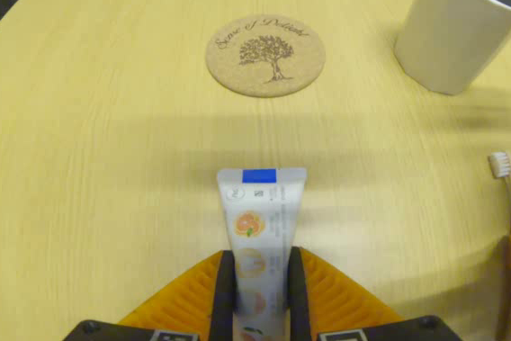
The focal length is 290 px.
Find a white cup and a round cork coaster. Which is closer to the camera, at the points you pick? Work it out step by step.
White cup: pixel (470, 11), depth ≈ 16.2 cm
Round cork coaster: pixel (266, 49), depth ≈ 27.7 cm
Comparison: 16.2 < 27.7
Closer: white cup
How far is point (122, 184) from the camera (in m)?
0.214
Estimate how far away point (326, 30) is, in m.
0.293
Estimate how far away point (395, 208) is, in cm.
20.1
